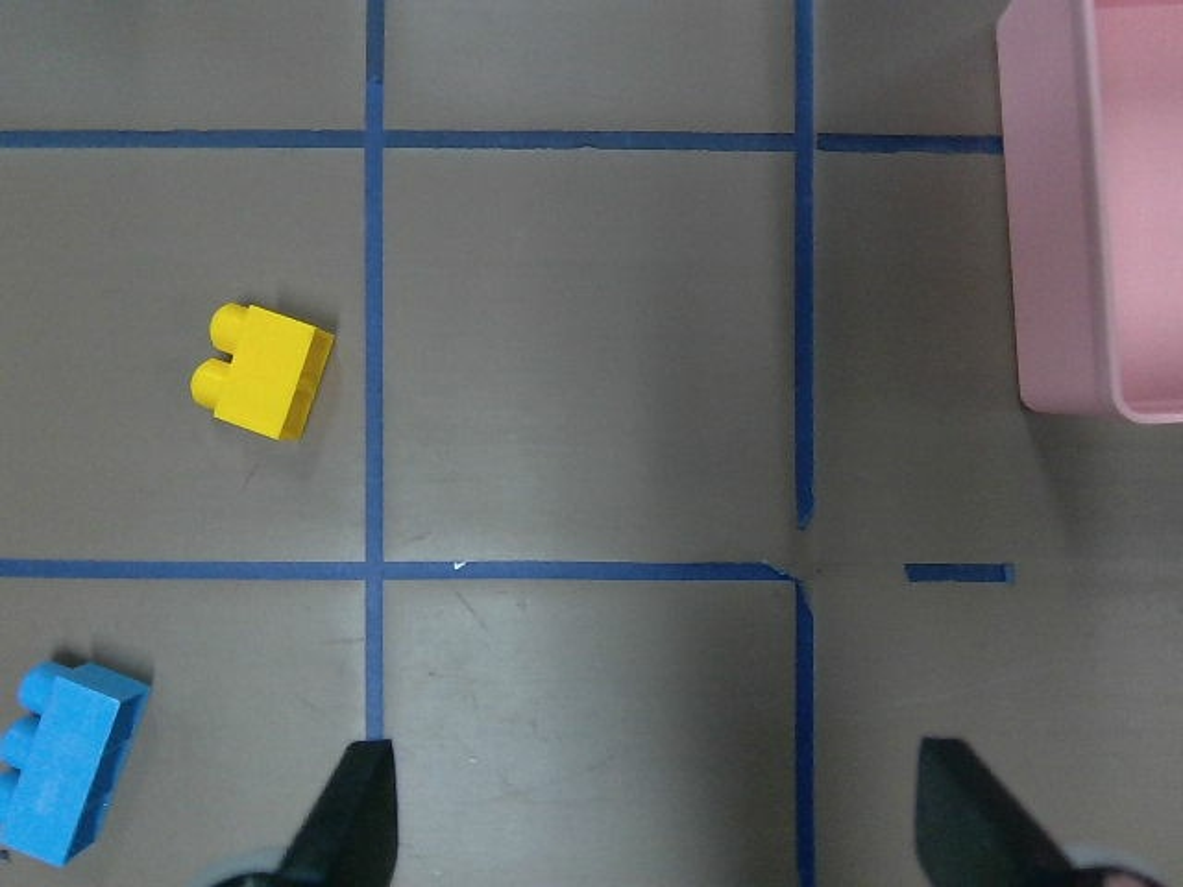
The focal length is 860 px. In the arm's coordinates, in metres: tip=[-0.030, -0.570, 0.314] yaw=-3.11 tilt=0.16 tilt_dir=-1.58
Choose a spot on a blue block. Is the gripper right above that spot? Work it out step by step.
Blue block: pixel (67, 749)
Where the gripper would land: (621, 575)
Gap right in the image ≈ -0.292 m
Gap up in the image ≈ -0.080 m
Image right, in the arm's axes = (cos(yaw), sin(yaw)) = (cos(-3.11), sin(-3.11)) = (-1.000, -0.032)
Image up, in the arm's axes = (-sin(yaw), cos(yaw)) = (0.032, -1.000)
Move = gap right × image right + gap up × image up = -0.292 × (-1.000, -0.032) + (-0.080) × (0.032, -1.000) = (0.289, 0.089) m
New position = tip + move = (-0.030, -0.570) + (0.289, 0.089) = (0.259, -0.481) m
Length of the move = √(0.289² + 0.089²) = 0.302 m
Lined up (within 0.02 m)? 0.302 ≥ 0.02, so no
